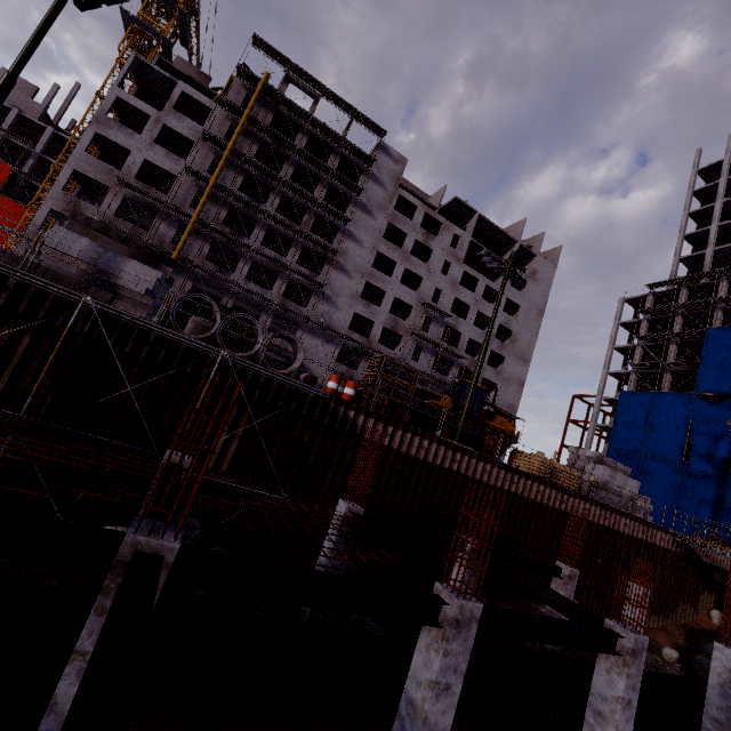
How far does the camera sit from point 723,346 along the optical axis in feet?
133

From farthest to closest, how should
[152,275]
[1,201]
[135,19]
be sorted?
1. [1,201]
2. [135,19]
3. [152,275]

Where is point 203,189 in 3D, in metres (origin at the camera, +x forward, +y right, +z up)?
(35.56, -15.73, 17.17)

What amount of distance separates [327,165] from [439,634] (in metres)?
44.3

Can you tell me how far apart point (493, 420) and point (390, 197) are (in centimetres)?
3238

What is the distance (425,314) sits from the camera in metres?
45.5

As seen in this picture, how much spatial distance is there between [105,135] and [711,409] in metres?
65.4

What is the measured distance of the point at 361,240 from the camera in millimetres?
42312

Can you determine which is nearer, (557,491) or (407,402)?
(407,402)

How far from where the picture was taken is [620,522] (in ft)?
74.2

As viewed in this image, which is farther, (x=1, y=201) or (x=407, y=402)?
(x=1, y=201)

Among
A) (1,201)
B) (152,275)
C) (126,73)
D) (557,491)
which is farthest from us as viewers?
(1,201)

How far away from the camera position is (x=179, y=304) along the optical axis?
45.2ft

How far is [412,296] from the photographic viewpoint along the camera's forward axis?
44.9m

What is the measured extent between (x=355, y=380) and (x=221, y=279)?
16882mm

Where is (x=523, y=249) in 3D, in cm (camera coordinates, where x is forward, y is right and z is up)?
(5369, 2324, 1703)

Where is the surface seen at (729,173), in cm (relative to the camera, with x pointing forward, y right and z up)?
(5647, 5620, 2973)

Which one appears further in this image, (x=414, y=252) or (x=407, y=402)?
(x=414, y=252)

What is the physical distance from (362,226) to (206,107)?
19435 mm

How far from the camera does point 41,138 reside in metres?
49.7

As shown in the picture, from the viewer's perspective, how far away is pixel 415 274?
1837 inches

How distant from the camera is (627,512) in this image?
914 inches

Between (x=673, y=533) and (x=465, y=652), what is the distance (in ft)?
88.5
